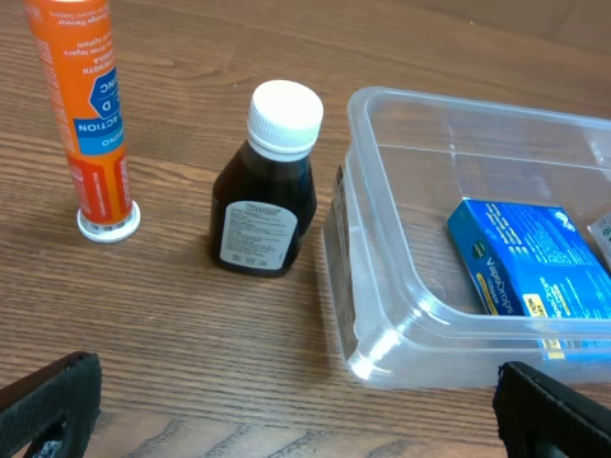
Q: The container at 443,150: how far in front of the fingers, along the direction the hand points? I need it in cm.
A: Approx. 18.5 centimetres.
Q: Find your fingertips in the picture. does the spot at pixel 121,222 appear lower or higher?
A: Higher.
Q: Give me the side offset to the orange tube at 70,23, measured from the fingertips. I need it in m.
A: Left 0.076 metres.
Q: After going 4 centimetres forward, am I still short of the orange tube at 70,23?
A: Yes.
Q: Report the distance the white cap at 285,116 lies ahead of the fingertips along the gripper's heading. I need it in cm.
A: Approx. 9.1 centimetres.
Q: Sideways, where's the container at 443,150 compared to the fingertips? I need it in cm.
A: Right 9.3 centimetres.
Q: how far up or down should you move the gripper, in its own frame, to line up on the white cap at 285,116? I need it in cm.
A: Up 4.2 centimetres.
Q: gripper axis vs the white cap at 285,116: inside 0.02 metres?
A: No.
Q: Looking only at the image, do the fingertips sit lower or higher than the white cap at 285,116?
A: Lower.
